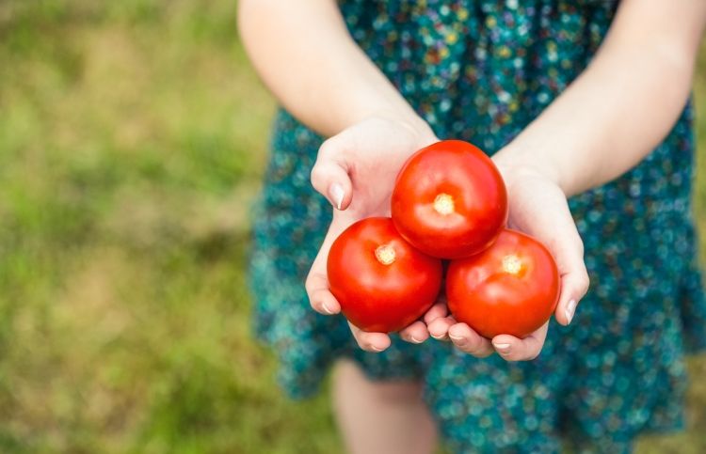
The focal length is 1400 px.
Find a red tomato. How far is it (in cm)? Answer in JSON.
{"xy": [449, 200], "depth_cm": 87.0}
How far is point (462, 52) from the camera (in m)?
0.966
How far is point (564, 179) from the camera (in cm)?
91.5
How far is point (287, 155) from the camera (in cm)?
106.8
